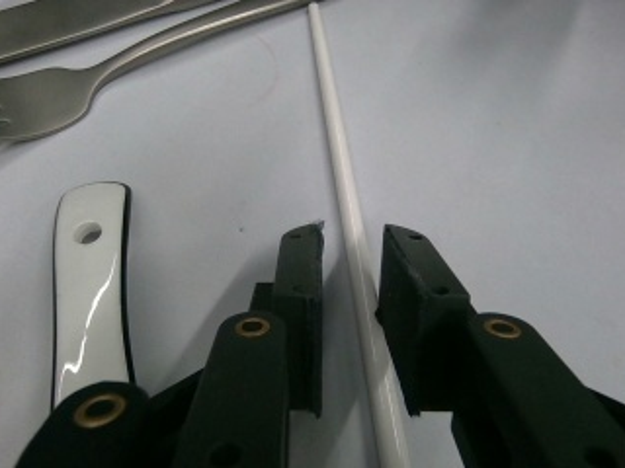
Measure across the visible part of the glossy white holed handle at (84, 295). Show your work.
True size ≈ 1.4 cm
Edge pixels: (55, 295), (124, 295)
Size in the image = 124 - 55 = 69 px
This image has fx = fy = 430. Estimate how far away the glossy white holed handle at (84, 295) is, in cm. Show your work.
Depth = focal length × true size / size in the image = 430 × 1.4 / 69 = 8.7 cm
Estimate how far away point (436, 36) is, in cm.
15.9
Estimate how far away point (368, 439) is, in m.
0.10
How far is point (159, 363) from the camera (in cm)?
10.0
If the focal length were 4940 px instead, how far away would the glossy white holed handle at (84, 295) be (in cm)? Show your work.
Depth = focal length × true size / size in the image = 4940 × 1.4 / 69 = 100.2 cm
